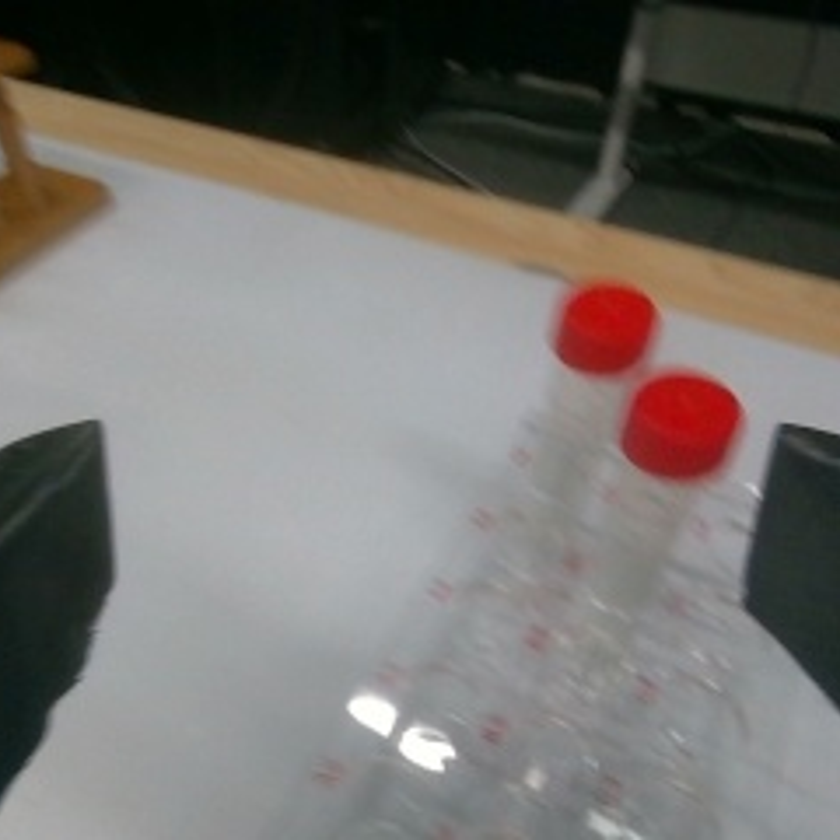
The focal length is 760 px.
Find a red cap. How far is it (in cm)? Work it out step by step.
Position in the image: (684, 411)
Opposite edges: (665, 474), (698, 375)
Apparent span = sqrt((698 - 665)^2 + (474 - 375)^2) = 104 px
True span: about 2.0 cm
Depth = focal length * true span / apparent span = 760 * 2.0 / 104 = 14.6 cm
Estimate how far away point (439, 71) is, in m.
1.979
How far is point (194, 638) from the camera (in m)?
0.246
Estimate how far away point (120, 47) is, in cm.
154.6
